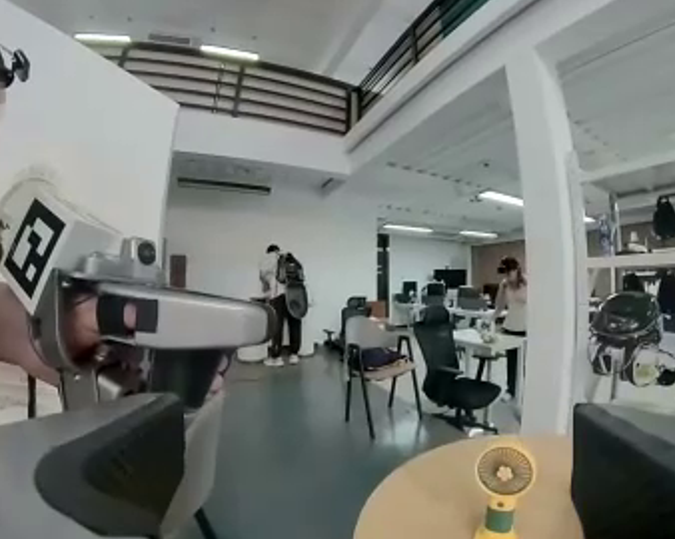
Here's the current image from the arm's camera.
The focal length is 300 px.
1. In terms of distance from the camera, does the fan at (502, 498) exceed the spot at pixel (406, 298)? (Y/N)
N
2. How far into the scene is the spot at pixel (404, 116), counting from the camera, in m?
The spot at pixel (404, 116) sits about 2.476 m away.
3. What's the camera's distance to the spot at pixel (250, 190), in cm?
It's 390.2 cm away.
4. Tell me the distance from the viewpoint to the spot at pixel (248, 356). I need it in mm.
Maybe 3993 mm.
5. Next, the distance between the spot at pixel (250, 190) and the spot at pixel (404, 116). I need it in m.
About 2.284 m apart.
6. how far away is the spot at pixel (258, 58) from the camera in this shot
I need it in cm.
320.0 cm, roughly.
